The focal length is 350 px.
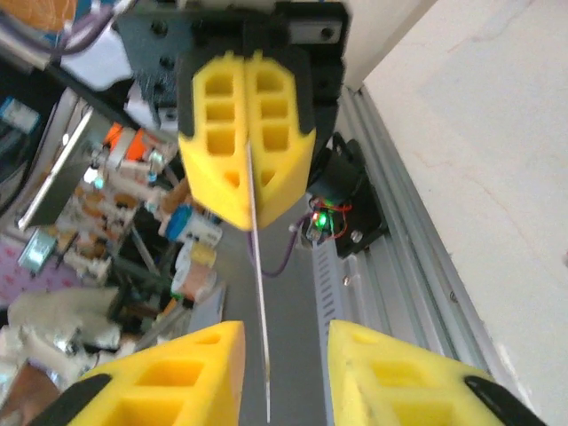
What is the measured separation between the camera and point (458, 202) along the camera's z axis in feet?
1.03

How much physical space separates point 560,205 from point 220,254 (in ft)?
2.13

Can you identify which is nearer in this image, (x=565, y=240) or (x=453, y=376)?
(x=453, y=376)

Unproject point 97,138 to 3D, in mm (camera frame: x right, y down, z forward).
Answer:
(-449, -180, 841)

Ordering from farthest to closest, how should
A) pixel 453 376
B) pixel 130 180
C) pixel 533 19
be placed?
pixel 130 180 → pixel 533 19 → pixel 453 376

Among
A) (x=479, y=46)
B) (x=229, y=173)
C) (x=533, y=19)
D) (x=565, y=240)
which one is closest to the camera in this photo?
(x=229, y=173)

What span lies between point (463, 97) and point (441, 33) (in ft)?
0.52

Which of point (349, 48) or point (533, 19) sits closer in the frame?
point (533, 19)

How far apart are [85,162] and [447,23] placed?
0.83 meters

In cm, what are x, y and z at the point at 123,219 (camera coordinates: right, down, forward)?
(-172.7, 7.2, 378.7)

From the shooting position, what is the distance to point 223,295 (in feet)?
2.11

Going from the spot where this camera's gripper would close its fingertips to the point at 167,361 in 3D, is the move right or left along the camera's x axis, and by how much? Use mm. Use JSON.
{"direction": "left", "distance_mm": 25}

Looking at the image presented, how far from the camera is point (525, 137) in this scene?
0.948 ft

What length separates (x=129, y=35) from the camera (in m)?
0.14

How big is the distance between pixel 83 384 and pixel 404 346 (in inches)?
2.47

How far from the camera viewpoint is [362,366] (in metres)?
0.07

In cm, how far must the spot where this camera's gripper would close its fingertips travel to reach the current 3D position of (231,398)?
2.3

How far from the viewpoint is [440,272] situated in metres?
0.29

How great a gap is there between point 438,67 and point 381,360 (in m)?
0.47

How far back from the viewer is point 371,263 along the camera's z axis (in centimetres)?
37.4

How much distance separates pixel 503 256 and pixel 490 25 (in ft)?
0.97

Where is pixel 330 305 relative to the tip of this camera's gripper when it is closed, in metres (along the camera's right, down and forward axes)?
(0.053, 0.071, 0.299)

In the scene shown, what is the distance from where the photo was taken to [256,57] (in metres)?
0.14

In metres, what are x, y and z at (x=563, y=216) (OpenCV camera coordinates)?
(0.192, 0.003, 0.236)

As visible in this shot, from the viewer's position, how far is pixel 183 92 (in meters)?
0.13

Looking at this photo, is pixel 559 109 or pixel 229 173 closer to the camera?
pixel 229 173

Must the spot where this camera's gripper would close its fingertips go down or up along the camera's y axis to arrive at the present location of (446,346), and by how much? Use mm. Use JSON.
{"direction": "down", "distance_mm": 66}
